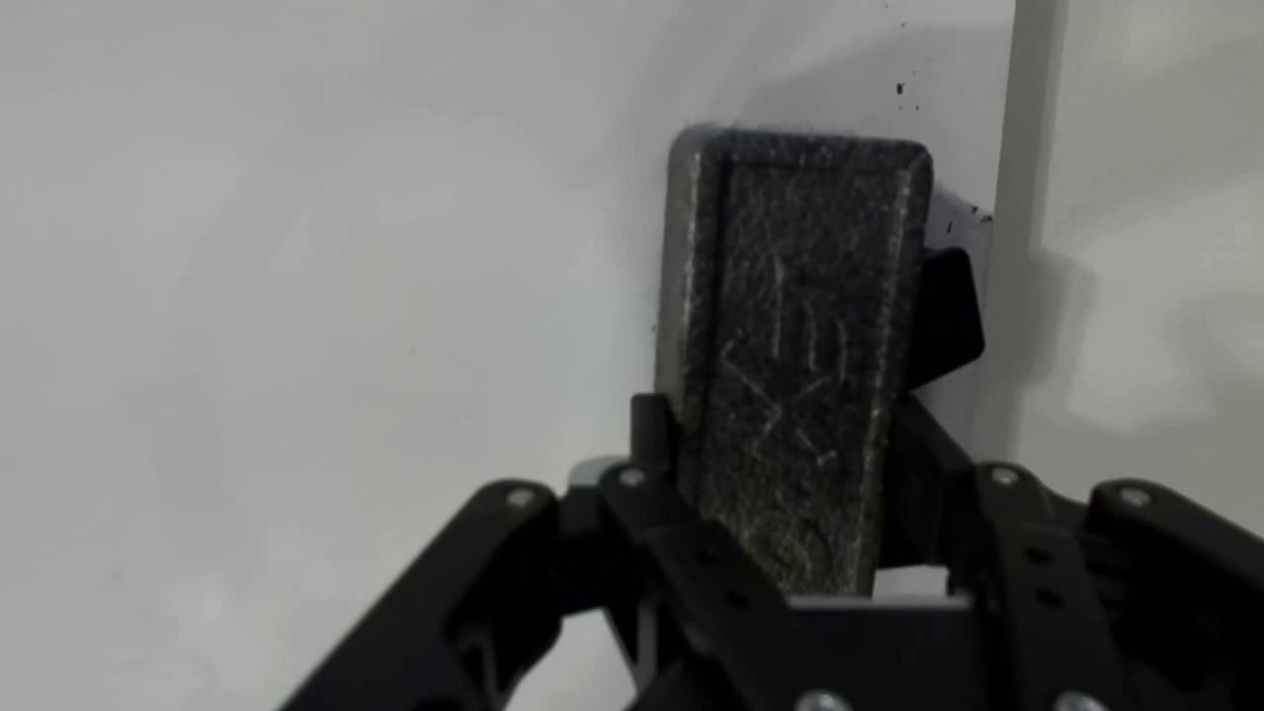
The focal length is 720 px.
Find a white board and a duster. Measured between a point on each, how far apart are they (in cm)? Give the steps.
White board: at (345, 248), depth ≈ 15.9 cm
Duster: at (809, 276), depth ≈ 15.5 cm
Gap across the image ≈ 10.1 cm
Depth gap = 15.9 - 15.5 = 0.4 cm
Distance = √(gap across the image² + depth gap²) = √(10.1² + 0.4²) = 10.1 cm
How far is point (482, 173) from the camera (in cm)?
16.7
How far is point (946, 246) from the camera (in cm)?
21.1
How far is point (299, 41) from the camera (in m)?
0.152
